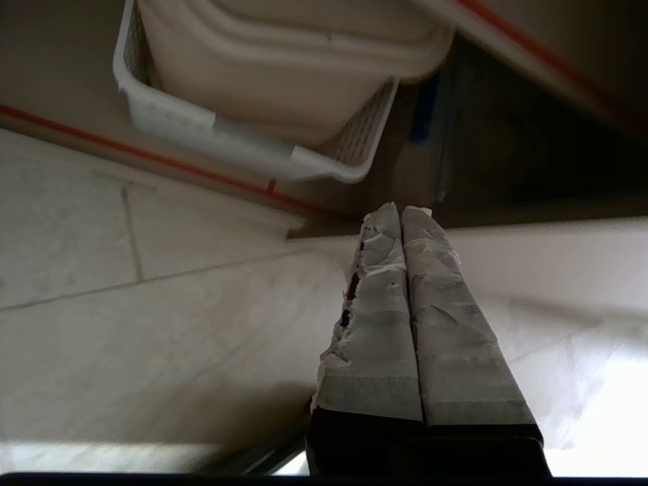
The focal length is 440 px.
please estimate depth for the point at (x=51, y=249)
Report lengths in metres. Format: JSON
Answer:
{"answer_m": 0.591}
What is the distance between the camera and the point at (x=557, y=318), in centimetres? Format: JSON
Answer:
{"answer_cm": 100.8}
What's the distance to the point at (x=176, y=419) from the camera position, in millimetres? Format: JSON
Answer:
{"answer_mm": 649}
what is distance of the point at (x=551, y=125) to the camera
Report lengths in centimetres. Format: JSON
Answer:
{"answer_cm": 57.4}
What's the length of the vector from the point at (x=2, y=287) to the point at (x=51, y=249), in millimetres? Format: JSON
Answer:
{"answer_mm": 68}
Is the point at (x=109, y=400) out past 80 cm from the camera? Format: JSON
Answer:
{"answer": false}
